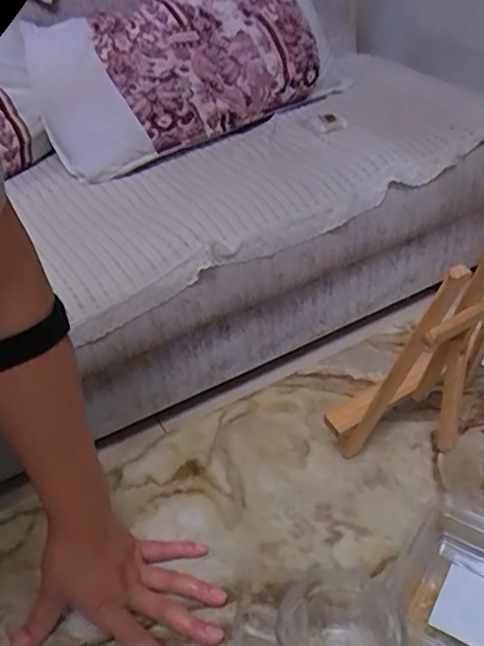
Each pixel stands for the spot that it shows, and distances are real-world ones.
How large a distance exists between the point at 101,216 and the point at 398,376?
0.83 meters

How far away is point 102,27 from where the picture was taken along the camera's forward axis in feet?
4.21

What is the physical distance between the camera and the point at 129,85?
122.7cm

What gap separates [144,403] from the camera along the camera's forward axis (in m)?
1.23

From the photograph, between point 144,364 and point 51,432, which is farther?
point 144,364

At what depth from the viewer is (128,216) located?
3.798 ft

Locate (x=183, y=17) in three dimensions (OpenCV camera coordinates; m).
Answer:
(-0.128, -0.665, 1.312)

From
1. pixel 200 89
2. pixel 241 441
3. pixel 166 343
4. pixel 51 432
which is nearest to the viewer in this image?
pixel 51 432

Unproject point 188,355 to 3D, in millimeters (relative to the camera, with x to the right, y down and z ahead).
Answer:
(-109, 66, 1201)

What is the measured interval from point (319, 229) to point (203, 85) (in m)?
0.45

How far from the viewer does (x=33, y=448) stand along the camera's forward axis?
16.86 inches

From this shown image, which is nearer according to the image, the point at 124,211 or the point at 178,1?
the point at 124,211

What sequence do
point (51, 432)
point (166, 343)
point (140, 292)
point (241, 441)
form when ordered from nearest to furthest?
point (51, 432)
point (241, 441)
point (140, 292)
point (166, 343)

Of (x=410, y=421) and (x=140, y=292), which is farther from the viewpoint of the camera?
(x=140, y=292)

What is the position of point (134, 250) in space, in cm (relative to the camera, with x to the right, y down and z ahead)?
(-19.2, -12.9, 106.4)

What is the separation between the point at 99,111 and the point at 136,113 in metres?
0.10

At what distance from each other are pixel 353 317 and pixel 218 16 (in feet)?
2.45

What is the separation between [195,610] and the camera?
49.0 centimetres

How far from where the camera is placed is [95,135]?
1.26m

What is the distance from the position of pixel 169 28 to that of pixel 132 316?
678 millimetres

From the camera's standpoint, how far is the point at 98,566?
0.46m

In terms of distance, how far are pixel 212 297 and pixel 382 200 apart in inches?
15.68

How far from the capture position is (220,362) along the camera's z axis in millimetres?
1263
